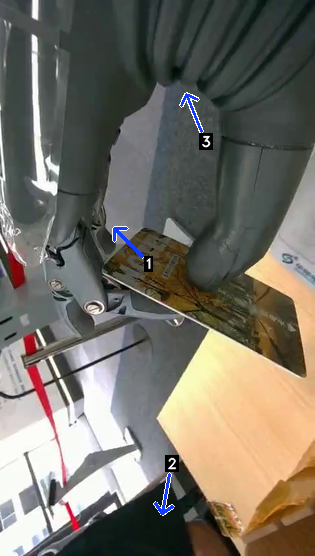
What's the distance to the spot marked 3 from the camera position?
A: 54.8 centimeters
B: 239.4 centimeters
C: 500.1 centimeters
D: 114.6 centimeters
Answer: D
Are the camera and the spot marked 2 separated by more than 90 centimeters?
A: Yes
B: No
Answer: B
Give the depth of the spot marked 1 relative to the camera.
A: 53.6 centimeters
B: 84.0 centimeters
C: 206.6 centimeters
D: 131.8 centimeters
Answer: C
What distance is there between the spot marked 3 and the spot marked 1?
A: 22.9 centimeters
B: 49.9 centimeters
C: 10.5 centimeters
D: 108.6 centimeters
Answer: D
